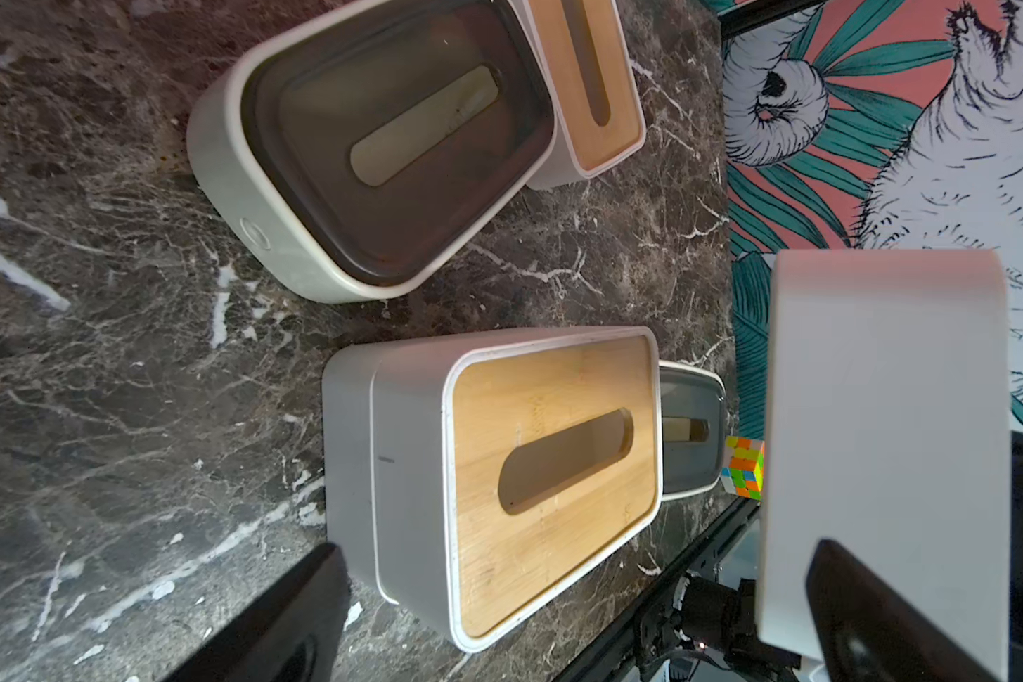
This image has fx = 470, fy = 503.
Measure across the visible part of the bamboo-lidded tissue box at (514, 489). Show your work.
Physical size ≈ 20.8 cm
Edges: (328, 497), (661, 483)
Size in the image = √((661 - 328)² + (497 - 483)²) = 333 px
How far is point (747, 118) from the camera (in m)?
0.815
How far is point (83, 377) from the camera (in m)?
0.199
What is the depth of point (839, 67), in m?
0.722
